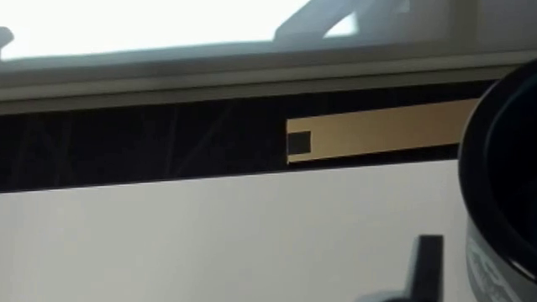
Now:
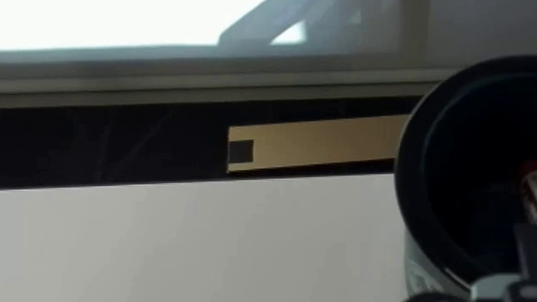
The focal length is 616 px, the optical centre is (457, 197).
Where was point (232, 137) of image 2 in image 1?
[290, 129]
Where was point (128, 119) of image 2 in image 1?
[191, 116]
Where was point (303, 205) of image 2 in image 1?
[384, 193]
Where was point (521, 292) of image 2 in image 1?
on the gripper
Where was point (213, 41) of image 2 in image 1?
[269, 37]
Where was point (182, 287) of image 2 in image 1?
[277, 272]
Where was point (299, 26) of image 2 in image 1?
[350, 18]
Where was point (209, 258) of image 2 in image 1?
[300, 245]
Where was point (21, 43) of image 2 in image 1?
[92, 47]
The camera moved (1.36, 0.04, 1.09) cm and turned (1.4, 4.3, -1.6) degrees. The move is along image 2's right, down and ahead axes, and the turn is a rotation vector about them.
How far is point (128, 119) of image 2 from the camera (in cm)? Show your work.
Match in image 1: (191, 116)
Lens distortion: small
Corrected for the turn = (191, 116) rotated by (-1.4, -4.3, 1.6) degrees = (137, 120)
Disparity in x = 137 − 128 = 9 px, too small to triangulate
Depth ≈ 120.7 cm
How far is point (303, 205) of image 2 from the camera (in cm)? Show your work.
Match in image 1: (384, 193)
Lens distortion: small
Corrected for the turn = (384, 193) rotated by (-1.4, -4.3, 1.6) degrees = (337, 205)
Disparity in x = 337 − 303 = 34 px
Pixels from centre = 337 − 457 = -120 px
Depth = (focal length × move right − pixels from centre × move ahead) / disparity = (616 × 1.36 − (-120) × 1.09) / 34 = (837.76 − (-130.8)) / 34 = 968.56 / 34 = 28.5 cm
